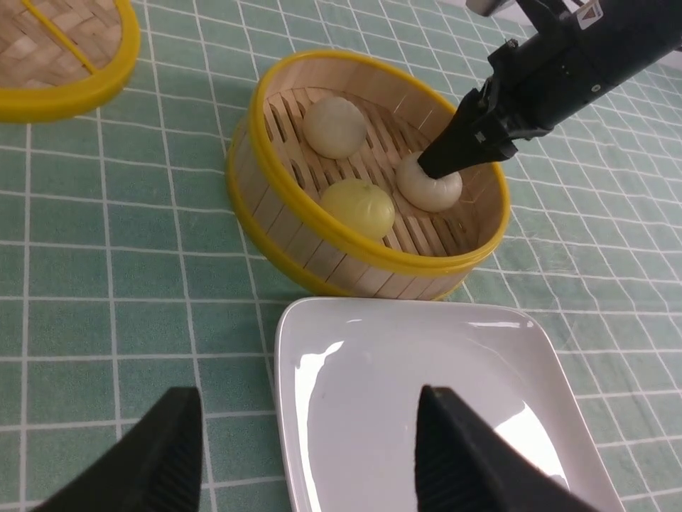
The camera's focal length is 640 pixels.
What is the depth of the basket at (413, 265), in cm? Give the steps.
Physical size ≈ 20.3 cm
Opposite edges: (255, 92), (466, 274)
Size in the image = √((466 − 255)² + (274 − 92)²) = 279 px
Distance from the camera = focal length × physical size ÷ size in the image = 640 × 20.3 ÷ 279 = 46.6 cm
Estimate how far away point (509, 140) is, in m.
0.458
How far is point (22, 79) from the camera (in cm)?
45.3
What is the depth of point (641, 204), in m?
0.735
